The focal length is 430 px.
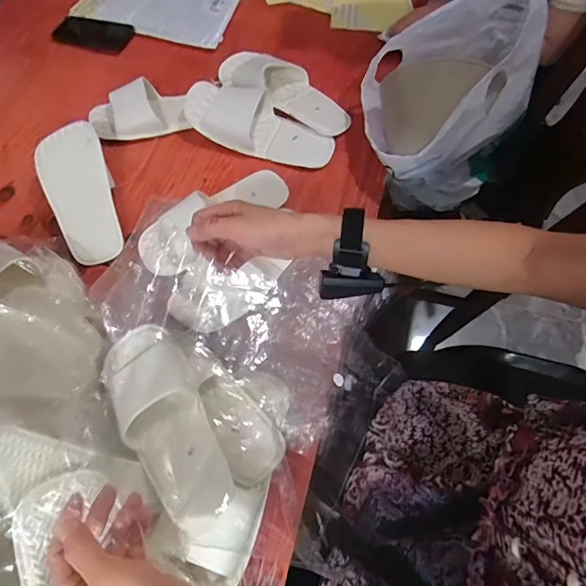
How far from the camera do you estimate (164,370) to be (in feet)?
1.553

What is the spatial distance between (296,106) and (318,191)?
18.6cm

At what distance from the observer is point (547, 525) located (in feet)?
0.875

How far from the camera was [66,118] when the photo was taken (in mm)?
818

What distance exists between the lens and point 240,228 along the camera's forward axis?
1.366 feet

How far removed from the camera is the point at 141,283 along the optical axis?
0.615 meters

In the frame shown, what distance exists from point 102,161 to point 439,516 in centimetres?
67.4

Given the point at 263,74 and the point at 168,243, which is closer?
the point at 168,243

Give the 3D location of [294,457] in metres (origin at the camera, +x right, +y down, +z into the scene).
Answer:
(0.002, 0.200, 0.520)

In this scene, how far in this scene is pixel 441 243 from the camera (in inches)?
16.33

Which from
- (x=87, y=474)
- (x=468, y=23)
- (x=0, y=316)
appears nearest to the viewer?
(x=87, y=474)

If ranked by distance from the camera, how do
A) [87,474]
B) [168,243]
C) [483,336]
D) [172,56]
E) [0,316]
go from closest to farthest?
[87,474], [0,316], [168,243], [172,56], [483,336]

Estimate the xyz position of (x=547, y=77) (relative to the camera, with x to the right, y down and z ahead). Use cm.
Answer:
(51.3, -43.5, 85.9)

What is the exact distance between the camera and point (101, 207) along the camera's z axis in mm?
661

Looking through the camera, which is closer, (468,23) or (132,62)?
(468,23)

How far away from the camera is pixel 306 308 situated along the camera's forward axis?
0.605 metres

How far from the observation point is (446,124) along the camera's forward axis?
2.077 feet

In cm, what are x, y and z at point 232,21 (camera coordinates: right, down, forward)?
(-13.0, -58.8, 92.2)

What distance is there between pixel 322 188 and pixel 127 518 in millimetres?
547

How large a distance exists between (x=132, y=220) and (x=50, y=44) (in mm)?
518

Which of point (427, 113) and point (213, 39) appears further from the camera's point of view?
point (213, 39)

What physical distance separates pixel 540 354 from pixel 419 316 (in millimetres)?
343

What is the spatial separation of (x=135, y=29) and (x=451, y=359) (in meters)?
0.928
